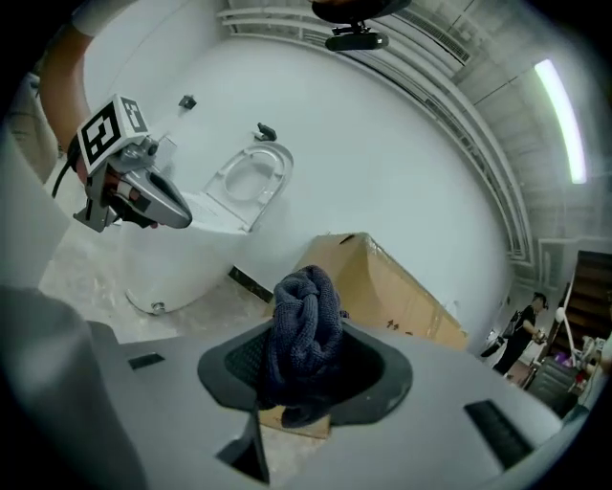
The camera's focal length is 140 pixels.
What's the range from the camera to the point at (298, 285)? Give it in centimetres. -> 11
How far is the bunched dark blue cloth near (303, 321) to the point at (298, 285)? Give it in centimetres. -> 3
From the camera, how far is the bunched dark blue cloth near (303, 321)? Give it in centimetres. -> 8
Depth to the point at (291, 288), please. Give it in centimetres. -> 11
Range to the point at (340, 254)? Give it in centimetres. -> 28
